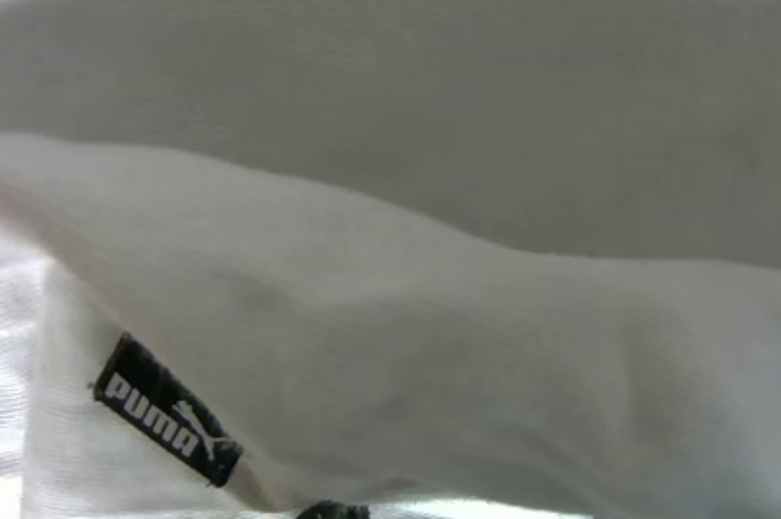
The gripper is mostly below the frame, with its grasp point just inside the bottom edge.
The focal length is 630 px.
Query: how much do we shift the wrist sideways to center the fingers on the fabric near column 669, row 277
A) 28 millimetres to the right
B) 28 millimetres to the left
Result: A)
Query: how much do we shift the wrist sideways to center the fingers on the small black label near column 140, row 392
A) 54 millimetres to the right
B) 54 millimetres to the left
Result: B)
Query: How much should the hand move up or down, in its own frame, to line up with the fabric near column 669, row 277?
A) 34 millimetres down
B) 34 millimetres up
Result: B)
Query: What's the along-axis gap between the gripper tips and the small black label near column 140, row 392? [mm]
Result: 12 millimetres
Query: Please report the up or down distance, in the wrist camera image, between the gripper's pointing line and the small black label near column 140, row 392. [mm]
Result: 13 millimetres up
